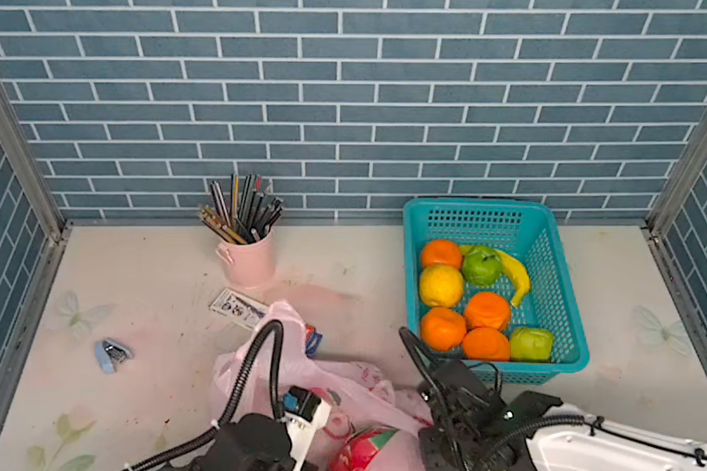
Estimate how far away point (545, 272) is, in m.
1.08
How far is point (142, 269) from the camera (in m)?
1.16
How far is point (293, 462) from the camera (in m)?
0.72
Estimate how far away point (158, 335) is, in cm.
107.7
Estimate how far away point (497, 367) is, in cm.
76.6
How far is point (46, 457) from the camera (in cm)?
93.1
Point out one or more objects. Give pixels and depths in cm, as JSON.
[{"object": "small blue clip", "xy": [109, 352], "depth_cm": 102.3}, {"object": "green pepper in basket", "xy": [482, 263], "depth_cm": 109.7}, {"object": "pink pencil cup", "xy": [247, 266], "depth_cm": 108.1}]
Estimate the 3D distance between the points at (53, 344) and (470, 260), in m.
0.72
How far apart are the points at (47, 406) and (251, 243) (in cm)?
40.7
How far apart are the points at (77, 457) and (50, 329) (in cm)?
25.4
